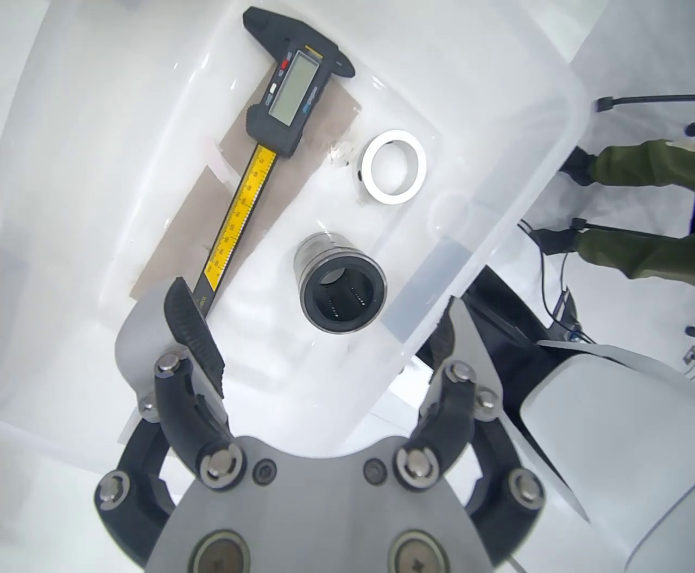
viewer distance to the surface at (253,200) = 18.2 centimetres
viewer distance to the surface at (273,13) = 14.4 centimetres
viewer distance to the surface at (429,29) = 16.8 centimetres
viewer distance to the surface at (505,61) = 18.1 centimetres
